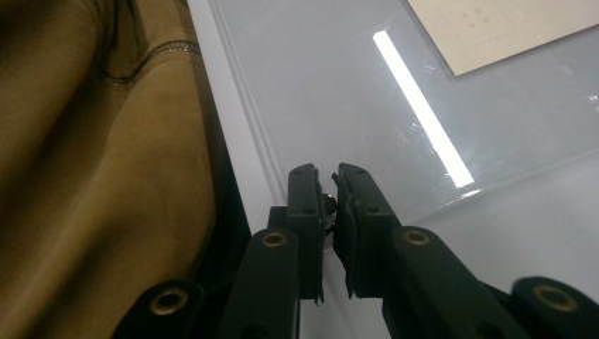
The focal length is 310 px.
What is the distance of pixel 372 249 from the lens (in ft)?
0.250

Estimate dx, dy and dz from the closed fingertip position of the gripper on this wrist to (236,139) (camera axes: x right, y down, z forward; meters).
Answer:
(-0.034, -0.021, 0.012)

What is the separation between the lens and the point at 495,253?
0.308 feet

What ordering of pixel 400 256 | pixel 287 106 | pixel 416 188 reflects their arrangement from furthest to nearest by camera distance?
pixel 287 106
pixel 416 188
pixel 400 256

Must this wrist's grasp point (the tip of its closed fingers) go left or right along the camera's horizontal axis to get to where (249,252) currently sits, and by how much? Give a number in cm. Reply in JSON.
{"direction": "left", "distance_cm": 2.0}

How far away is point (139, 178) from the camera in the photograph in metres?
0.145

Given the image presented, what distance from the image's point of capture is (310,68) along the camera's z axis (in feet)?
0.450

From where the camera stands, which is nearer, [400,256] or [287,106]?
[400,256]

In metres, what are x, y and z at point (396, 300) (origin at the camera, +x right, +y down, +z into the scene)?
(0.021, 0.028, 0.066)

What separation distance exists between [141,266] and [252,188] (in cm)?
6.9

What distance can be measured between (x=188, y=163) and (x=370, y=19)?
0.375ft

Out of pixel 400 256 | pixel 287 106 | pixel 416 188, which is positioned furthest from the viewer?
pixel 287 106

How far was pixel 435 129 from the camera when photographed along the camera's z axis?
11.3cm

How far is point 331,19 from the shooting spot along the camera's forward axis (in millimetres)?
149

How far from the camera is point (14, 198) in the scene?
0.136m

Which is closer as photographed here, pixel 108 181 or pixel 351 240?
pixel 351 240

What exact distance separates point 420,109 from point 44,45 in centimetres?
17.3

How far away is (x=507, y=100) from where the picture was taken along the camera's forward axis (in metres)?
0.113

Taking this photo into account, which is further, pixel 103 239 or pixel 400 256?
pixel 103 239

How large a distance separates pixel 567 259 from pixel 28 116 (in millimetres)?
212

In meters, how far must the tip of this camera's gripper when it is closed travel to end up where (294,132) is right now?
0.029

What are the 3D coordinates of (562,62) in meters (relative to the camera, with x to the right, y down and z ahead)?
(0.103, -0.042, 0.118)

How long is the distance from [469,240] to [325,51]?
0.320 feet

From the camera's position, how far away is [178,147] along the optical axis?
0.159 metres

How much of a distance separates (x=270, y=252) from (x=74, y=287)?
0.110m

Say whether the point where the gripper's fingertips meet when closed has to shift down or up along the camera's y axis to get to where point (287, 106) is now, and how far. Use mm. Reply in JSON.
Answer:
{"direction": "up", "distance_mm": 35}

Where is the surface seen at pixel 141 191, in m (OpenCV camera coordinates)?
(-0.073, 0.010, 0.143)
